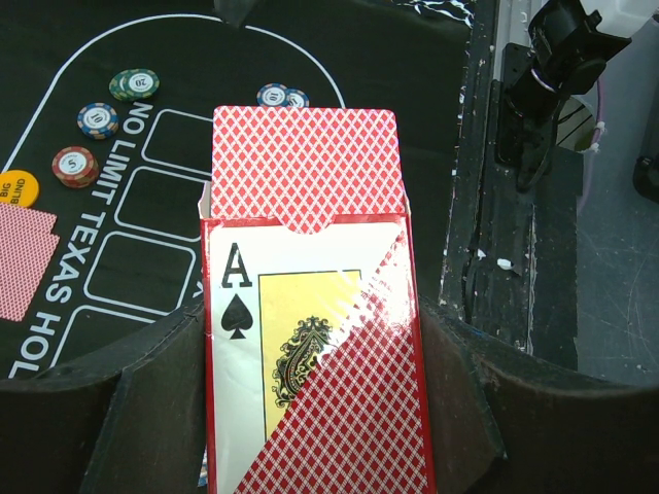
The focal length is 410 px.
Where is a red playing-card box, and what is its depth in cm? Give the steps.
Location: (307, 198)
Endpoints: (206, 303), (416, 297)
Size in the image = √((416 − 206)² + (303 − 297)²) = 210 px
Real size ≈ 6.2 cm
Distance = focal length × real size / size in the image = 410 × 6.2 / 210 = 12.1 cm
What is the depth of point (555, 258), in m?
0.46
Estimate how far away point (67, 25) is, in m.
0.49
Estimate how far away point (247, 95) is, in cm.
48.5
